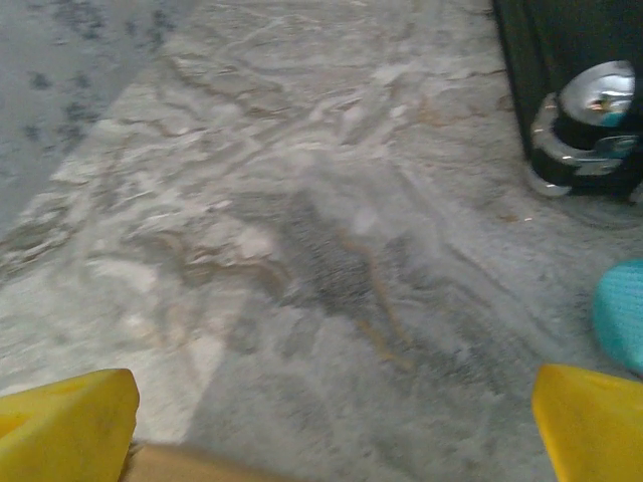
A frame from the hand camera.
The cardboard at (151, 462) lies ahead of the gripper tips, along the gripper axis, by two centimetres.
Seen from the wrist camera, the cardboard at (151, 462) sits off the gripper axis vertically, at six centimetres down.
The left/right gap between the gripper fingers and the cardboard at (151, 462) measures six centimetres to the left.
